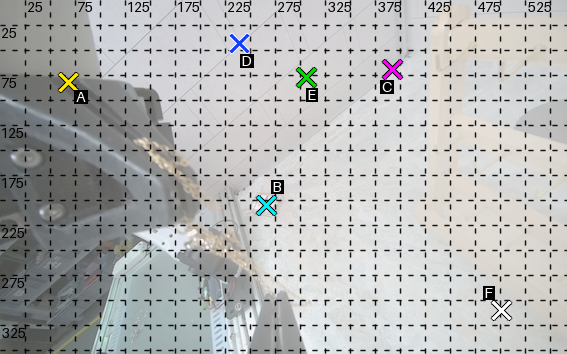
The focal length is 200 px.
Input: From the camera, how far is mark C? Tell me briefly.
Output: Its depth is about 656 millimetres.
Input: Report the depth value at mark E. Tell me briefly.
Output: About 630 millimetres.
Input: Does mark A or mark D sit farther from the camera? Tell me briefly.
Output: Mark D is the farther one.
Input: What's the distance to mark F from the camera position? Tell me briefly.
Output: The depth is 249 millimetres.
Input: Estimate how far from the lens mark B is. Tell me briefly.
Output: Depth: 558 millimetres.
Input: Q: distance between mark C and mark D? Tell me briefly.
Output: 503 millimetres
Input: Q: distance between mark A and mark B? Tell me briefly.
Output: Roughly 487 millimetres.
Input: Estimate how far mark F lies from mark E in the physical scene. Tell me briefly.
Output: Somewhere around 632 millimetres.
